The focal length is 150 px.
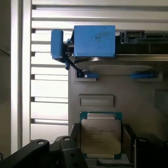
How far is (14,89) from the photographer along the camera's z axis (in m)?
0.26

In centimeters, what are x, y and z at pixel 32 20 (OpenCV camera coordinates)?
(-8.9, -11.0, 25.8)

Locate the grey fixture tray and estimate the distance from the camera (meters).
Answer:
(96,88), 0.244 meters

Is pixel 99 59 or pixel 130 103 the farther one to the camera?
pixel 130 103

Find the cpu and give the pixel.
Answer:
[101,135]

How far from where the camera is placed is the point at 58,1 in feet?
0.83

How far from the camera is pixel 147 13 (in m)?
0.24

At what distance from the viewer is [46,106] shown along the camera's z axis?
10.27 inches

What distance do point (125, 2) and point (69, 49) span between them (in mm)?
200

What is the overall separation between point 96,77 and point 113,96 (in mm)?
42

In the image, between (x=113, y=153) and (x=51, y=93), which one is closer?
(x=113, y=153)

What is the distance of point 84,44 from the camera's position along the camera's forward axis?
0.09 metres

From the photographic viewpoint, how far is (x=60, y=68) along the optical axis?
25.6 cm

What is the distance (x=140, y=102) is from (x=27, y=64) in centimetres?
20.3

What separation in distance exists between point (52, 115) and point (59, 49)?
191 mm

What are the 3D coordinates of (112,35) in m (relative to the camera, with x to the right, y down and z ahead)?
(0.018, -0.030, 0.091)

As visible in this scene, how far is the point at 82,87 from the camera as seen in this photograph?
0.25m

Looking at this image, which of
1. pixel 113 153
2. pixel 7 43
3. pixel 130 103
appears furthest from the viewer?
pixel 7 43

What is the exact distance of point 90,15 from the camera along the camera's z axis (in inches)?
9.79
